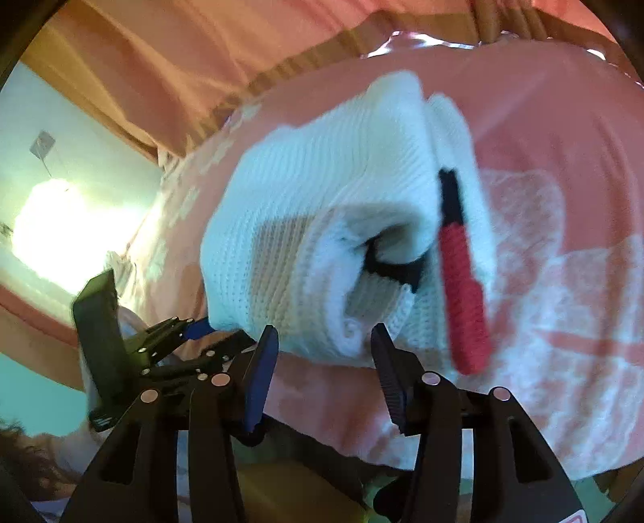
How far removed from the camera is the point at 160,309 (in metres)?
0.356

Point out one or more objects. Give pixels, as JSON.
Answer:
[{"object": "bright lamp glow", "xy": [56, 225]}, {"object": "sweater", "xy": [322, 225]}, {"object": "pink blanket", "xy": [564, 200]}]

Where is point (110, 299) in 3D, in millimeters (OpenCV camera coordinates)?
(-145, 20, 122)

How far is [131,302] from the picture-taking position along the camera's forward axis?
18.21 inches

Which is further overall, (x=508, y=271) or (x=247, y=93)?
(x=247, y=93)

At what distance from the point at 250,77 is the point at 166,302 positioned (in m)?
0.552

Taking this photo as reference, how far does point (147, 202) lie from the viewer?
2.413ft

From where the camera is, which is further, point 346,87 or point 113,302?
point 346,87

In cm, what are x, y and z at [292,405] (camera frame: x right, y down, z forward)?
(-2.3, 10.6, 17.3)

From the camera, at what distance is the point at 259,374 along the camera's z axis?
8.1 cm

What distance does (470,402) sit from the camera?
0.065m

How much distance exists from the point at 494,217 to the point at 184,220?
495 millimetres

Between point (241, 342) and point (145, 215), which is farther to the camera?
point (145, 215)

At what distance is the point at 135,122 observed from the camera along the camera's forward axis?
0.432 metres

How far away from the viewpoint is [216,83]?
44.8 centimetres

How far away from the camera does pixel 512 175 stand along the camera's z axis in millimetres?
157

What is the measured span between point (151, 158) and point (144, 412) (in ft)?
3.196

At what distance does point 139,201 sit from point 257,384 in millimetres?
963
